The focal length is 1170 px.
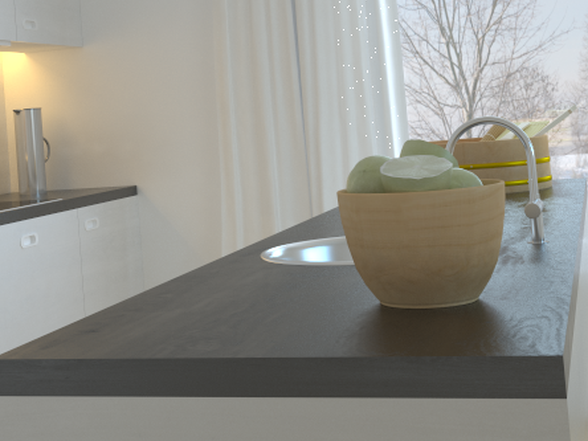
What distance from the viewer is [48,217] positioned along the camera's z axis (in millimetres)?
4082

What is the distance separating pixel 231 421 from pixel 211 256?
11.9 feet

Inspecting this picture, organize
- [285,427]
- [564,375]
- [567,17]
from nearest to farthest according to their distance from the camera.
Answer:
1. [564,375]
2. [285,427]
3. [567,17]

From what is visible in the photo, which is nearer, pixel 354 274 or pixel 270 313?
pixel 270 313

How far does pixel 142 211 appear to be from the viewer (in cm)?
490

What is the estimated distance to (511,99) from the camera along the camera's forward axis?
180 inches

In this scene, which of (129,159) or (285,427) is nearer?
(285,427)

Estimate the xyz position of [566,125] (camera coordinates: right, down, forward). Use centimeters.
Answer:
(103, -37, 454)

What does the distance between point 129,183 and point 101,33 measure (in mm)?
643

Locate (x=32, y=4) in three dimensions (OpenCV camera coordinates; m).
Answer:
(-1.02, -0.83, 4.44)

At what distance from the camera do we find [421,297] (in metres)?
1.42

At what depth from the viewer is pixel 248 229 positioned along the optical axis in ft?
15.4

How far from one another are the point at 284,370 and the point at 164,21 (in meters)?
3.75

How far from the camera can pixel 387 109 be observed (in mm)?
4517

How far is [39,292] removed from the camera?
400 cm

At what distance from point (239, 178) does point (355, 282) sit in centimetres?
305

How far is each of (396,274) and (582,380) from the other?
340 mm

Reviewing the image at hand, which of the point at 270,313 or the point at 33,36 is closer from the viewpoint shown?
the point at 270,313

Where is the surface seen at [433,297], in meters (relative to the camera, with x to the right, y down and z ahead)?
(0.16, 0.09, 1.42)

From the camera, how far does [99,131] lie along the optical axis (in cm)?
491

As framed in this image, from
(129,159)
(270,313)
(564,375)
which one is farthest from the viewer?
(129,159)

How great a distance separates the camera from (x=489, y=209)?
55.6 inches

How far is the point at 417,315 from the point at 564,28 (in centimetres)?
334
